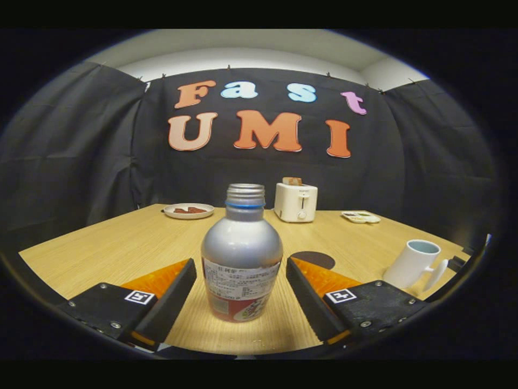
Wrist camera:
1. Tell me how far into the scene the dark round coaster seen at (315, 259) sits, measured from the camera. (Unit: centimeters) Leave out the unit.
29.7
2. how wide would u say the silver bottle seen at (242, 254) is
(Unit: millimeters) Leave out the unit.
64
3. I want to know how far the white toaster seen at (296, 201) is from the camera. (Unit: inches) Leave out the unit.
20.9
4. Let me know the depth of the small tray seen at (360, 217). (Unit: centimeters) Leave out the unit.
55.4
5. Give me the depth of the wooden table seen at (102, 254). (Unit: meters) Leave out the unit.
0.267
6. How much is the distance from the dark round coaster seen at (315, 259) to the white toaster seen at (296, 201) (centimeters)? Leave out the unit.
26.8
